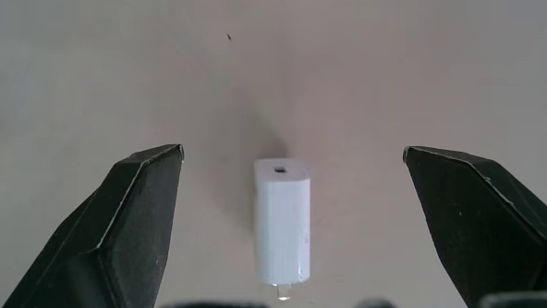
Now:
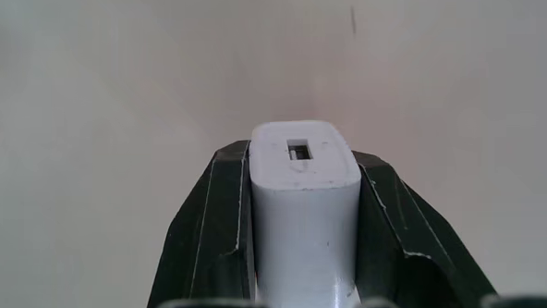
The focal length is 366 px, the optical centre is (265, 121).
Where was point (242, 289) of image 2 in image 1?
on the gripper
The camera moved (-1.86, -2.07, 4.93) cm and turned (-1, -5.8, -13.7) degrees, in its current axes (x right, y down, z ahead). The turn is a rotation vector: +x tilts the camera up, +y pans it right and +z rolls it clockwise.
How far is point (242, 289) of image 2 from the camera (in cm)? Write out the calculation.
Same point in image 1: it moves with the camera, so can't triangulate
Estimated depth ≈ 6.2 cm
